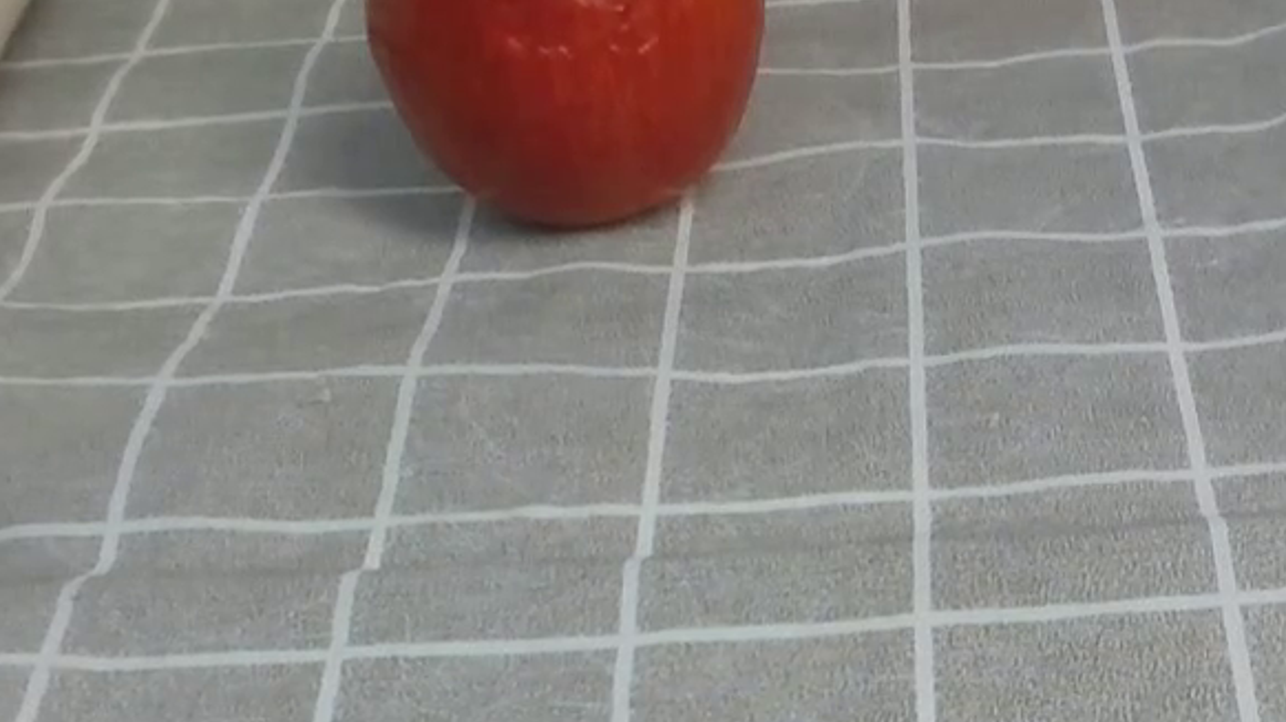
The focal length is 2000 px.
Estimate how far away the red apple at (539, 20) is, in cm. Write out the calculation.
True size ≈ 7.9 cm
Opposite edges: (367, 20), (763, 20)
Size in the image = 763 - 367 = 396 px
Distance from the camera = focal length × true size / size in the image = 2000 × 7.9 / 396 = 39.9 cm
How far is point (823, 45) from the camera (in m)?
0.478
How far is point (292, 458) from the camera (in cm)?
37.9
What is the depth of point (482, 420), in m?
0.380
